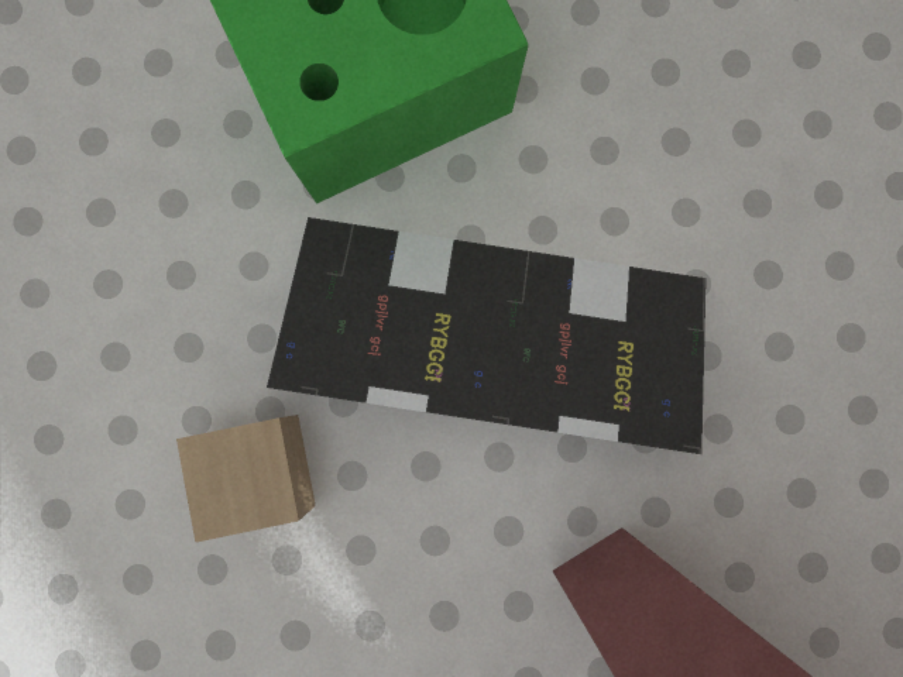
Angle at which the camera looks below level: 86 deg
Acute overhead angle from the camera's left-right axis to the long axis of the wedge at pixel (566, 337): 9 deg
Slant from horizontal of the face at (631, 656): 90 deg
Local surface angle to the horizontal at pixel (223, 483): 0 deg
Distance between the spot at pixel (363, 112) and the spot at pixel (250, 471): 4.3 inches
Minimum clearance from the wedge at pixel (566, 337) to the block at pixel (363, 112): 0.2 inches
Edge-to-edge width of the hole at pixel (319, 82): 0.4 inches
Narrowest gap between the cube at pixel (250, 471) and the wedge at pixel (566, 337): 0.3 inches
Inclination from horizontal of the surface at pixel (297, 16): 0 deg
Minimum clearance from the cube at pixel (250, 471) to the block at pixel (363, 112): 2.8 inches
